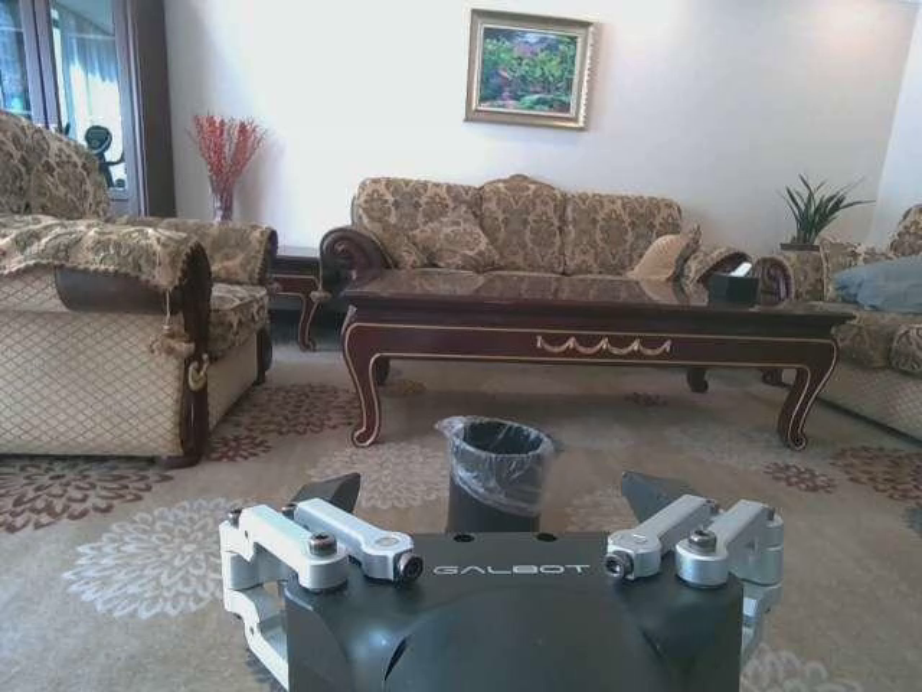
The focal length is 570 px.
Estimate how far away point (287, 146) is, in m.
3.544
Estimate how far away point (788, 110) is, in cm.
380.9
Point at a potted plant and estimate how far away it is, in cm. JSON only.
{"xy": [814, 208], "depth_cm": 371.4}
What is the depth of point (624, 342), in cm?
186.5
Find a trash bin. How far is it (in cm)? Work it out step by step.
Pixel: (497, 457)
Edges: (451, 474), (546, 474)
Size in pixels = 546 - 451 = 95 px
Actual size ≈ 20.6 cm
Depth = focal length × actual size / size in pixels = 570 × 20.6 / 95 = 123.6 cm
